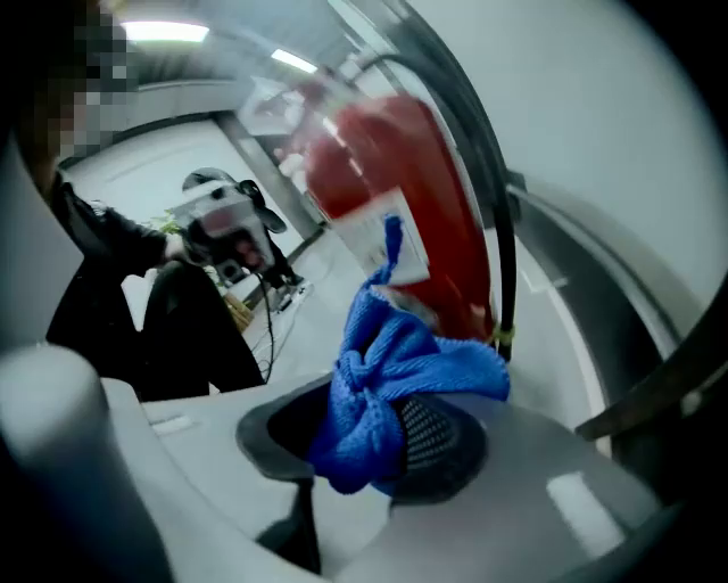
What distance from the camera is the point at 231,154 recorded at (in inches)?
84.79

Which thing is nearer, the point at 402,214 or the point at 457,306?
the point at 402,214

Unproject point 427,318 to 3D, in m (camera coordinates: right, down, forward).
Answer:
(0.058, 0.026, 0.157)

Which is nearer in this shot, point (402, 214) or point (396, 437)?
point (396, 437)

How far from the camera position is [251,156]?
232.3cm

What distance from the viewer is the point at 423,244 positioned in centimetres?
11.7

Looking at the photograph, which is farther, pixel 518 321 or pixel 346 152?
pixel 518 321

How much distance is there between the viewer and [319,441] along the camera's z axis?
6.9 cm

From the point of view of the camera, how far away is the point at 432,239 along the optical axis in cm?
11.5

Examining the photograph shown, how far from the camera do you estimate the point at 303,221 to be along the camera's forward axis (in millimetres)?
3235

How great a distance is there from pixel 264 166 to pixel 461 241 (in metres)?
3.884

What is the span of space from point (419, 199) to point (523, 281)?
44.2cm

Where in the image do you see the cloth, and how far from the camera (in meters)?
(380,394), 0.076 meters

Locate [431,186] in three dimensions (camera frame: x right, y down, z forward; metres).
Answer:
(0.042, -0.067, 0.097)

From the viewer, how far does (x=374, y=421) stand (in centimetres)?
6.7

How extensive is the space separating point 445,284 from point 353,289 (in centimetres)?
73.9

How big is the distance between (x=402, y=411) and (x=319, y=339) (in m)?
0.665

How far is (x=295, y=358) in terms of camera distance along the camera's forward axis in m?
0.688
